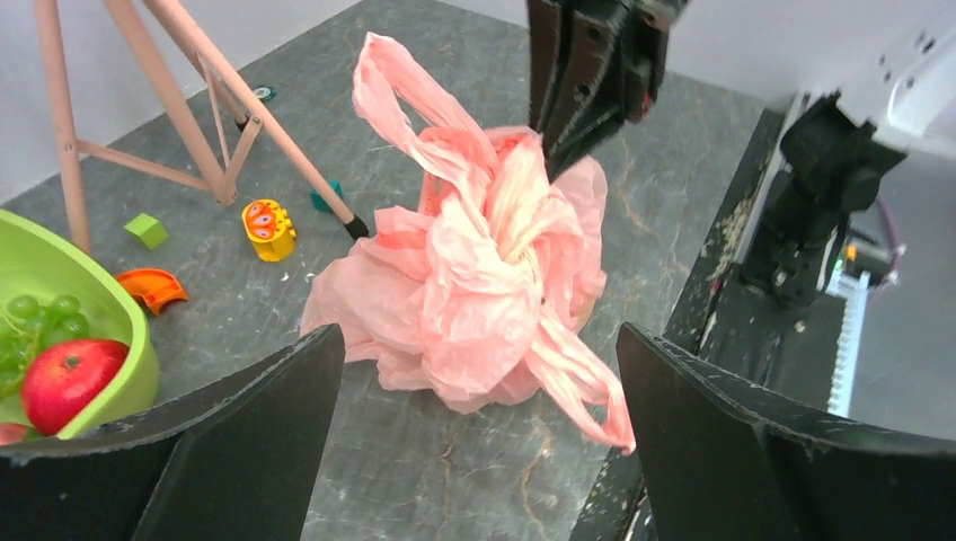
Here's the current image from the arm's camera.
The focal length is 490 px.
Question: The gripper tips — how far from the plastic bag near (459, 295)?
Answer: 8.8 centimeters

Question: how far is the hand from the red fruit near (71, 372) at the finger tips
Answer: 35.6 centimeters

